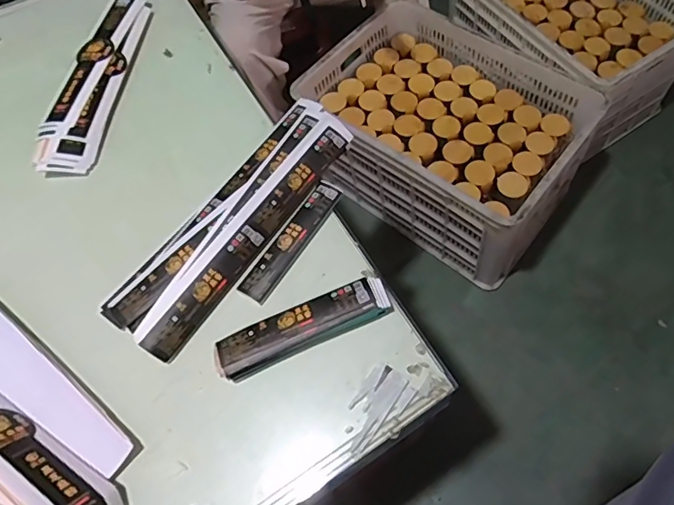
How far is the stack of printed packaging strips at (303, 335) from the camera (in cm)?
59.1
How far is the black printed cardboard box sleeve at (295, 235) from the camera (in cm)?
66.0
